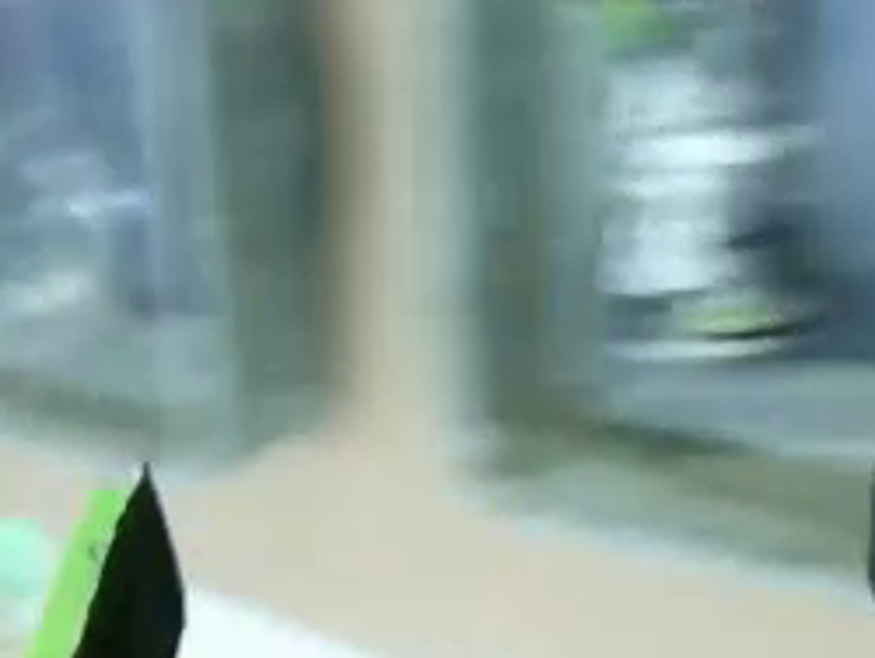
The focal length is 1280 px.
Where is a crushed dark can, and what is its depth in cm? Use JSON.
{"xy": [705, 141], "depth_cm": 37.2}
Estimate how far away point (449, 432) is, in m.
0.34
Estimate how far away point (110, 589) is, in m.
0.12
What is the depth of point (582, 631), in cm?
43.4
